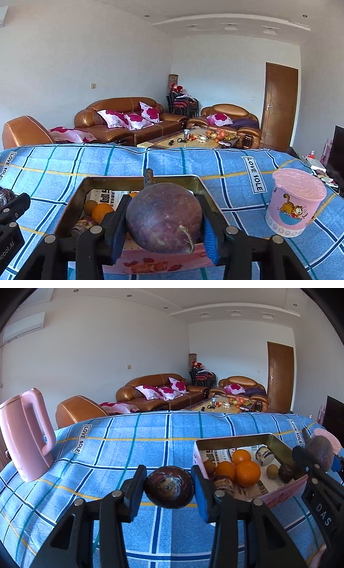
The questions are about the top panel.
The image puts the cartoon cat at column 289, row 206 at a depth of 0.17m.
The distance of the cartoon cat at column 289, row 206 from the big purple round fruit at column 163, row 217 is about 0.20m.
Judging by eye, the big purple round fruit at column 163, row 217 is 0.07m from the camera.
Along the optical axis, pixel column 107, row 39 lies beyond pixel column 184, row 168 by 2.09m.
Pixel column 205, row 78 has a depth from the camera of 4.03m.
